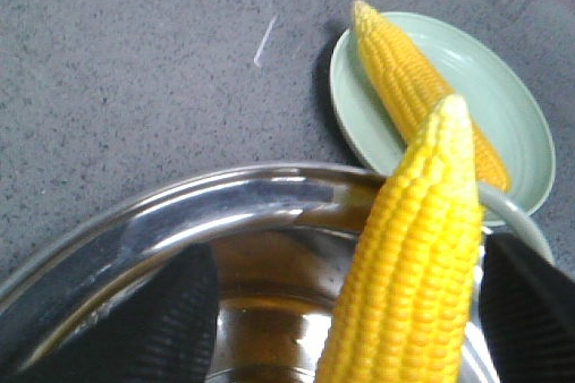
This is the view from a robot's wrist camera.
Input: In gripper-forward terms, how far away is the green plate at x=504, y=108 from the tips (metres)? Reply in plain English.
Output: Counting only the direction the gripper points, the green plate at x=504, y=108 is ahead of the jaw tips by 0.341 m.
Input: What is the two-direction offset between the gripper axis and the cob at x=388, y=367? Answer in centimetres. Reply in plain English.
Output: The sideways and vertical offset from the gripper's axis to the cob at x=388, y=367 is 1.2 cm right and 5.9 cm down.
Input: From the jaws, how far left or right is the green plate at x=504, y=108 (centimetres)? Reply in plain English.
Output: Centering the tool tip on the green plate at x=504, y=108 calls for a sideways translation of 13.6 cm right.
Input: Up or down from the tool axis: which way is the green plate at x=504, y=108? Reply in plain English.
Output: In the tool frame, pointing straight at the green plate at x=504, y=108 requires the gripper to move down.
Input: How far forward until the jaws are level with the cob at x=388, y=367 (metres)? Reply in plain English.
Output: Along the gripper's pointing direction, the cob at x=388, y=367 lies ahead of the fingertips by 0.033 m.
